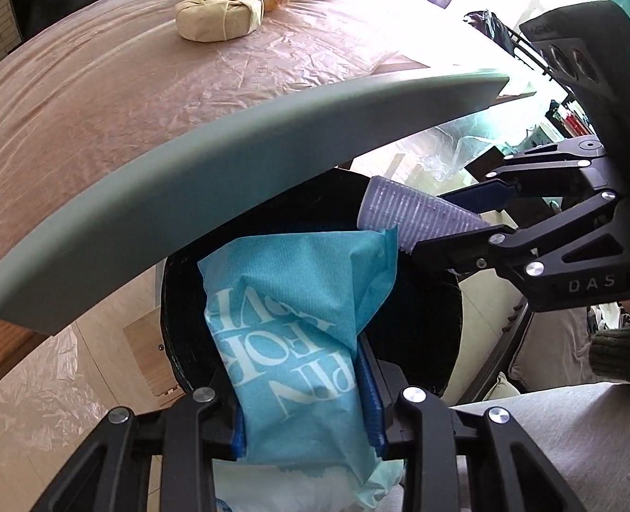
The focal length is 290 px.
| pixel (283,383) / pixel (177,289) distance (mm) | 124 |
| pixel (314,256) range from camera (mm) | 101 |
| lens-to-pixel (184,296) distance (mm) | 169 |
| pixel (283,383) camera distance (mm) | 75 |
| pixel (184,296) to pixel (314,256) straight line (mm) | 110 |
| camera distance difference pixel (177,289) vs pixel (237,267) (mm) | 73 |
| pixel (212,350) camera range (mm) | 166 |
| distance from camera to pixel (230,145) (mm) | 63 |
